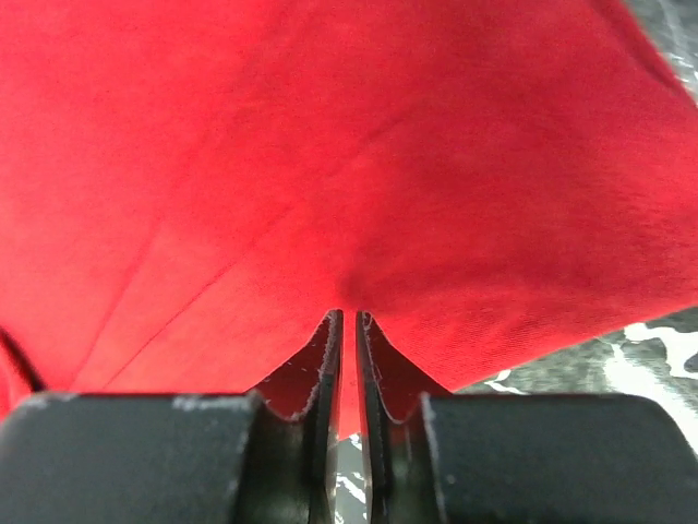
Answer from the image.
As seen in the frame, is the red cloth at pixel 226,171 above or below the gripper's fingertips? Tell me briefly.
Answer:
In the frame, the red cloth at pixel 226,171 is above the gripper's fingertips.
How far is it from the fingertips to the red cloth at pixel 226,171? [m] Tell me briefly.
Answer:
Close to 0.066 meters.
